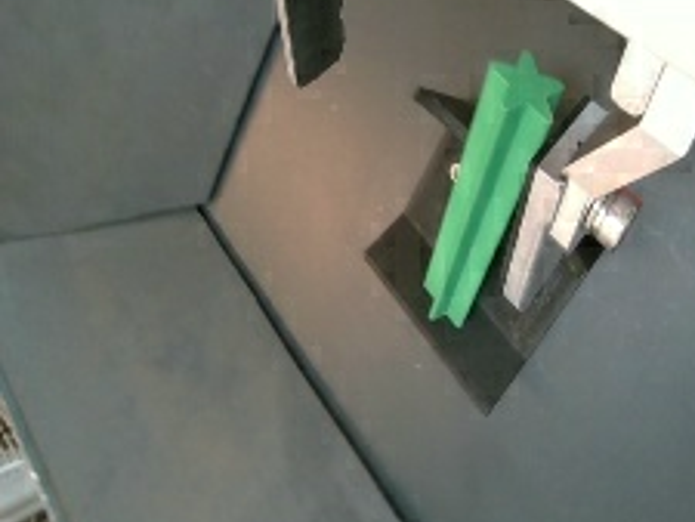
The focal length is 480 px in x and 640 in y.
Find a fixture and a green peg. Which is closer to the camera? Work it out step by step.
Fixture: at (464, 332), depth ≈ 33.3 cm
Green peg: at (486, 193), depth ≈ 25.0 cm
Depths: 25.0 < 33.3
Closer: green peg
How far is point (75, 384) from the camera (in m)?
0.42
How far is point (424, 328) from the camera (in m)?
0.33
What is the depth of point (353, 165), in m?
0.39
